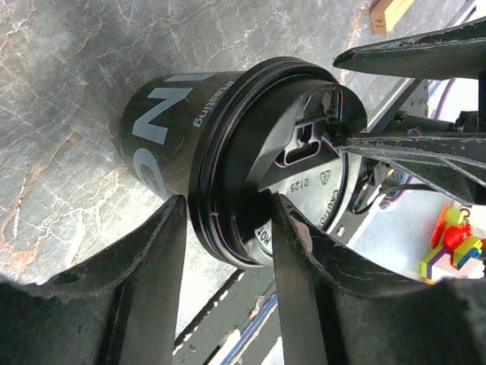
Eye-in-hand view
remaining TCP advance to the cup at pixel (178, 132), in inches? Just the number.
1.0
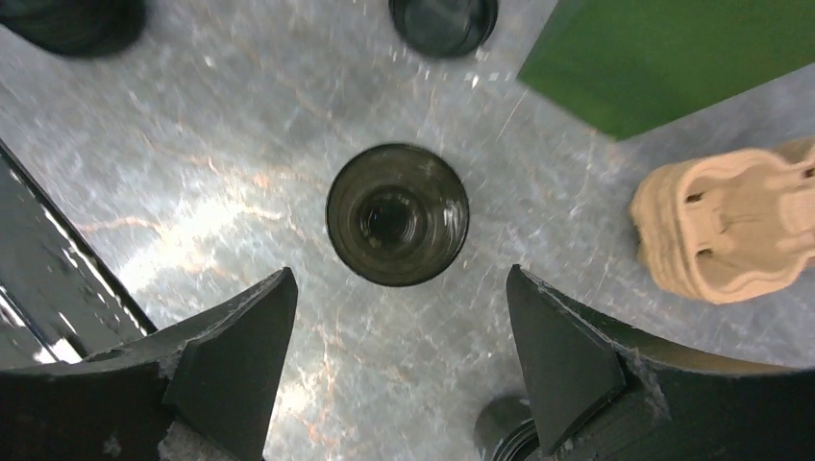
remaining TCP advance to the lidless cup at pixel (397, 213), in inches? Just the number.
5.8
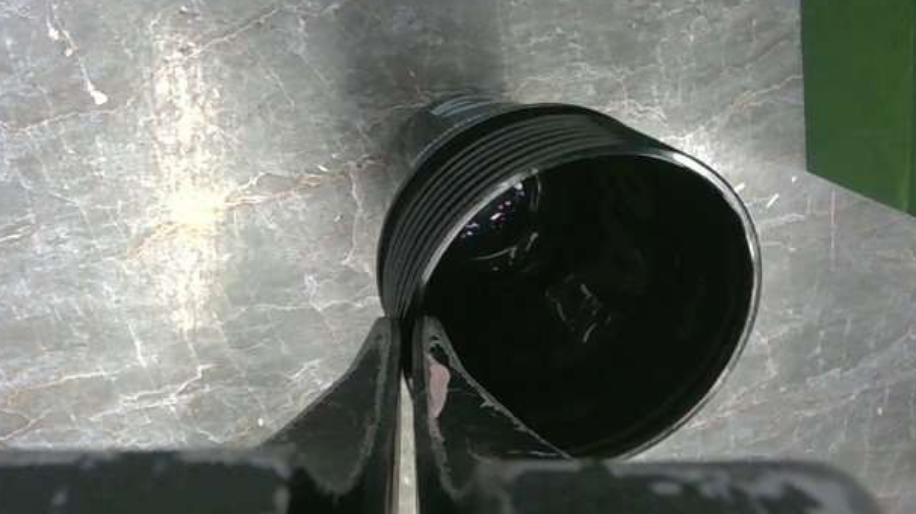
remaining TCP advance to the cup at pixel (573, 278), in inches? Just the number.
1.7
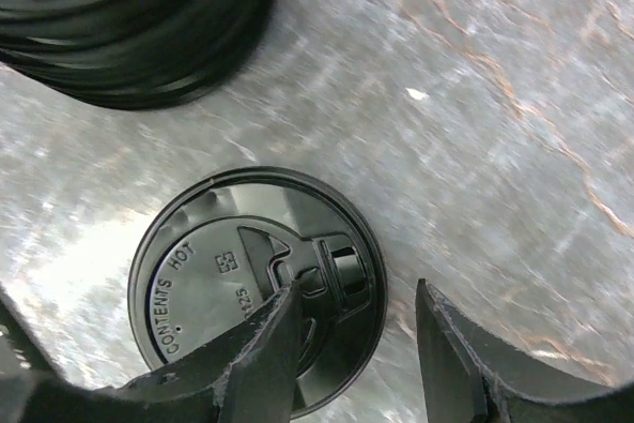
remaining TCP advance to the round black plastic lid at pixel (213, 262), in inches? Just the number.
0.4
